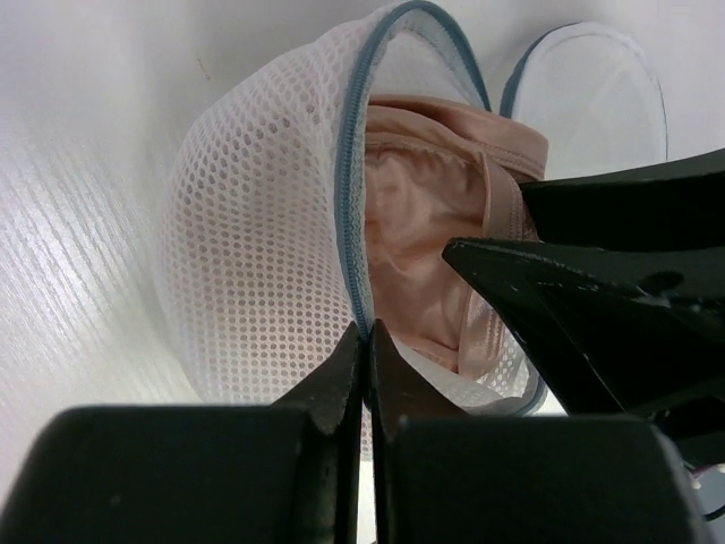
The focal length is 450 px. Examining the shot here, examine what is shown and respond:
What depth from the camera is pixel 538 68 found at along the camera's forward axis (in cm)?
25.5

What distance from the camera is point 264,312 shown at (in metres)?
0.158

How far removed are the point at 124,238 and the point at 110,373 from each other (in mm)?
64

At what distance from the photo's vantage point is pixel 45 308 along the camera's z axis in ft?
0.607

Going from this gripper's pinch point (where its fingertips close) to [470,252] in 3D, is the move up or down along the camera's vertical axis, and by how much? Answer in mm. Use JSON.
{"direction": "up", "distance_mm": 26}

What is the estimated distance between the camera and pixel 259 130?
13.5 centimetres

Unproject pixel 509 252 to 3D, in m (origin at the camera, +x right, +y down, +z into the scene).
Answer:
(0.044, -0.007, 0.139)

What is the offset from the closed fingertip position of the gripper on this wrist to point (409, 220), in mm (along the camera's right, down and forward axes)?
(17, -39, 22)

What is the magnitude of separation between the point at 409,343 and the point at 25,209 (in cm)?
16.2

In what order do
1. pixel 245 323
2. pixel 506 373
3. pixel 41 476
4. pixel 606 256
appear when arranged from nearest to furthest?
1. pixel 41 476
2. pixel 606 256
3. pixel 245 323
4. pixel 506 373

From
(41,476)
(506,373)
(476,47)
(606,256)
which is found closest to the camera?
(41,476)

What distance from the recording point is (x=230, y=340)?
0.163 m

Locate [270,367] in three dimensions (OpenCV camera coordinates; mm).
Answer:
(-36, 35, 164)

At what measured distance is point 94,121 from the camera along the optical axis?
0.175 m

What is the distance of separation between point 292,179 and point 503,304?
8.3 centimetres

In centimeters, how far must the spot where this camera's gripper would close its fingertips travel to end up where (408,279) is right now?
3.8

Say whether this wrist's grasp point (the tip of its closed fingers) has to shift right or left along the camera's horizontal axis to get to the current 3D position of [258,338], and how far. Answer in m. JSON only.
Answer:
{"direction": "left", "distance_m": 0.038}

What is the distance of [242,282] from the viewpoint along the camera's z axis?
15.5 centimetres

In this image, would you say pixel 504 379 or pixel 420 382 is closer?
pixel 420 382

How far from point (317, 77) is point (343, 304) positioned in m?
0.072

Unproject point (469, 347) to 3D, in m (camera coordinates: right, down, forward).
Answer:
(0.041, 0.030, 0.180)

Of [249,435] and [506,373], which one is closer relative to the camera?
[249,435]

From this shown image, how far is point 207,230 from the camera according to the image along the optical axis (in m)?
0.149

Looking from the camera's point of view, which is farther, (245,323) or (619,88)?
(619,88)

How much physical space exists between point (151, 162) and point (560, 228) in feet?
0.559

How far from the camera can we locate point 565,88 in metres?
0.267

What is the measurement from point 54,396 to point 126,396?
2.8 cm
